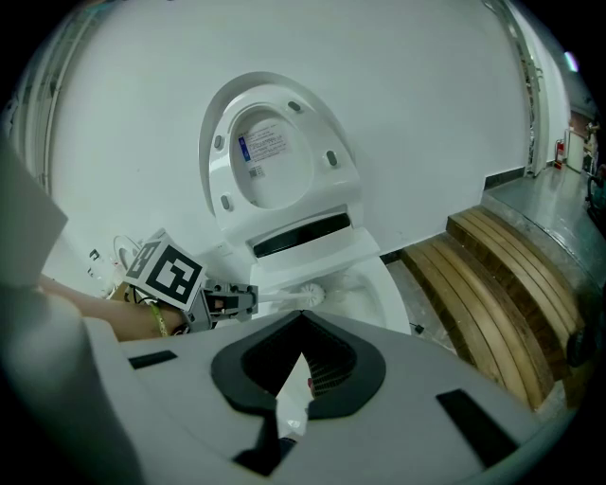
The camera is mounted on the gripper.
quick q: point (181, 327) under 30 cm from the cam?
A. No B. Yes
B
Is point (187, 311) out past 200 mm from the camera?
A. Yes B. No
B
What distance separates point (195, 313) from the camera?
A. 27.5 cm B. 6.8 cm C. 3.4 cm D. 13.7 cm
D
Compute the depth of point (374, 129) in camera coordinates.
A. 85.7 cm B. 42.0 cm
B
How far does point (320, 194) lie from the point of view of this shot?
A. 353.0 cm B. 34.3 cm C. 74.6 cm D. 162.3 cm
B
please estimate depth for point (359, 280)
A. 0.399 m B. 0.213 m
A
